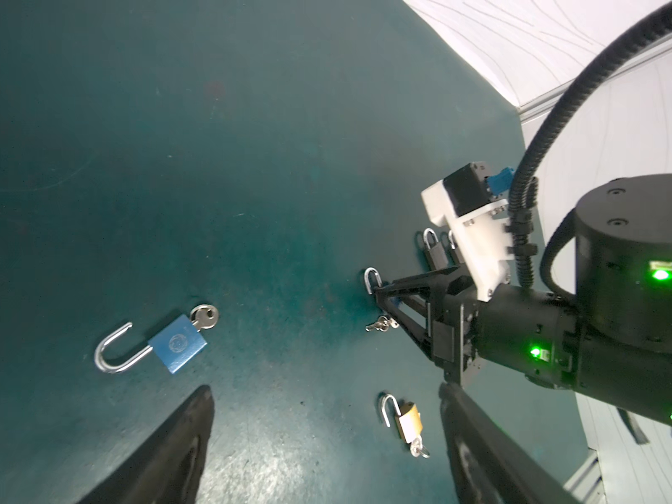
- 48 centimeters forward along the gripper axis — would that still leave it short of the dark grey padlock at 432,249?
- no
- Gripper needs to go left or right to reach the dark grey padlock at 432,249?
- Looks like right.
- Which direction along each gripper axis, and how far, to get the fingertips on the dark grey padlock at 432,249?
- Shift 13.8 centimeters right, 7.8 centimeters down and 24.9 centimeters forward.
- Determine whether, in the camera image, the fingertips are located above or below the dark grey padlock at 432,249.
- In the camera image, the fingertips are below the dark grey padlock at 432,249.
